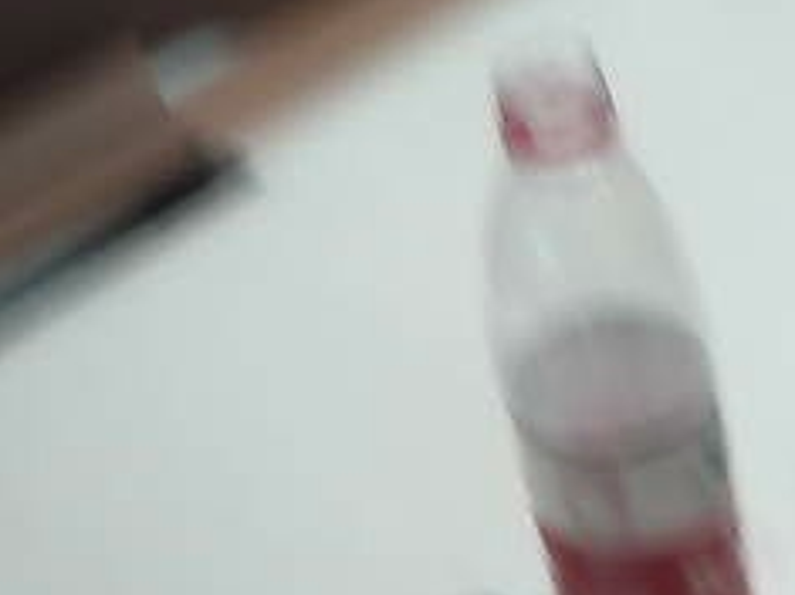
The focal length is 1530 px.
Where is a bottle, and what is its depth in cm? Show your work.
Position in the image: (607, 373)
Edge pixels: (516, 421), (711, 377)
Apparent size = sqrt((711 - 516)**2 + (421 - 377)**2) = 200 px
Actual size ~ 5.7 cm
Distance from the camera = focal length * actual size / apparent size = 1530 * 5.7 / 200 = 43.6 cm
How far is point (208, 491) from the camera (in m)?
0.652
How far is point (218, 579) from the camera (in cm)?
60.7
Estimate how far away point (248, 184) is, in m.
0.869
